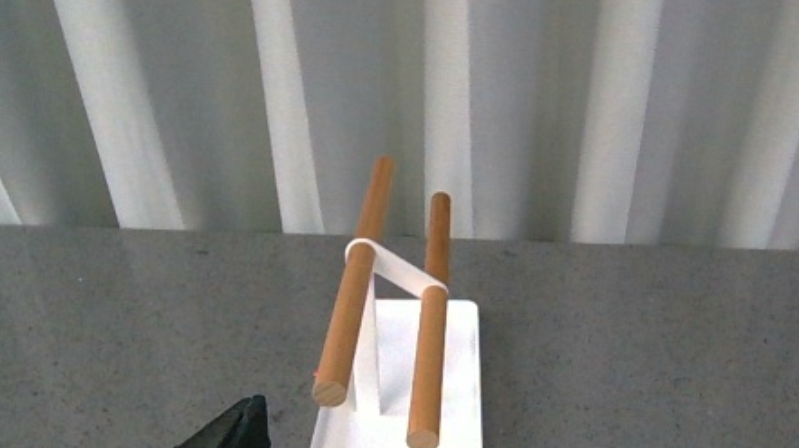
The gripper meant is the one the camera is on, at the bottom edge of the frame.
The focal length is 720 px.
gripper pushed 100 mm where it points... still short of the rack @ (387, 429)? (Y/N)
Y
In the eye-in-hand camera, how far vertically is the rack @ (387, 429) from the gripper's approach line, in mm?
down: 258 mm
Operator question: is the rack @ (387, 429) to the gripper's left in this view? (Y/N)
Y
